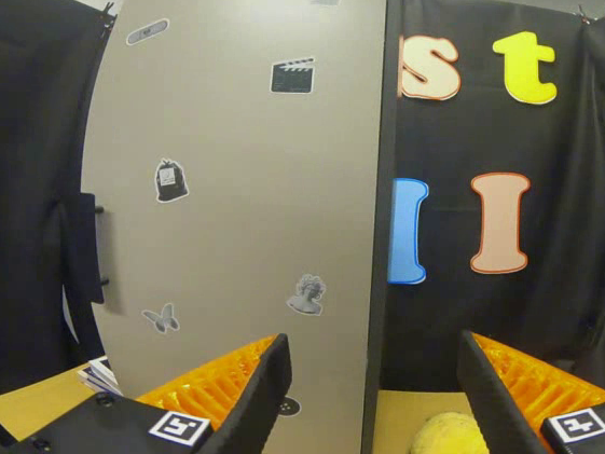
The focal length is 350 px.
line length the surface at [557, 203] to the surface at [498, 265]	26.7 cm
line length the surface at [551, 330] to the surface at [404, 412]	48.6 cm
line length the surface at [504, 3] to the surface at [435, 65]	41.6 cm
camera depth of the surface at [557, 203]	76.2 cm
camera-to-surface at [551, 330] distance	74.6 cm
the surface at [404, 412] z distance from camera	71.6 cm
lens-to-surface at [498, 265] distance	80.9 cm
